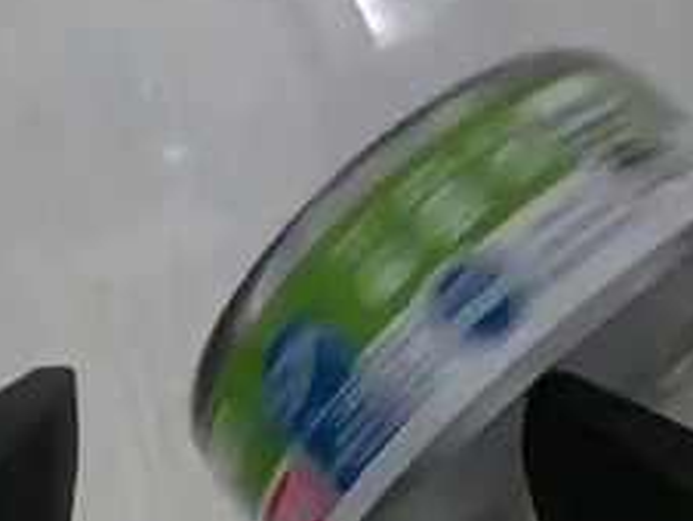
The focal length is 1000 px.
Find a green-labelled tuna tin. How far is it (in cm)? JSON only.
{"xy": [537, 238], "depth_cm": 10.0}
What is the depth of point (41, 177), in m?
0.243
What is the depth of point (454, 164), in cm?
10.6
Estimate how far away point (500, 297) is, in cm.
9.9
